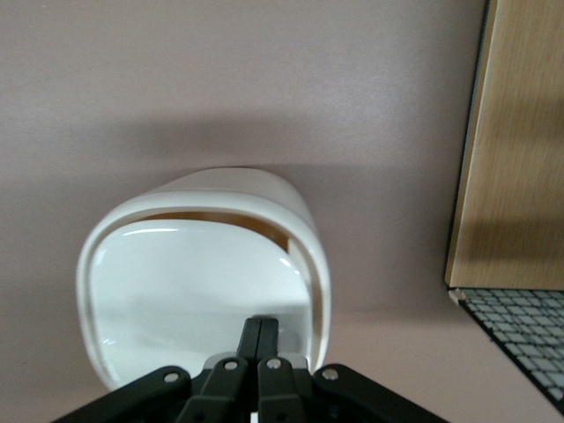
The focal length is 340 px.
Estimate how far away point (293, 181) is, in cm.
29.1
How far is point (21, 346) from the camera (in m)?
0.340
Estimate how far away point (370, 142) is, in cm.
28.2
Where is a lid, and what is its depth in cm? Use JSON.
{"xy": [174, 286], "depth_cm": 14.7}
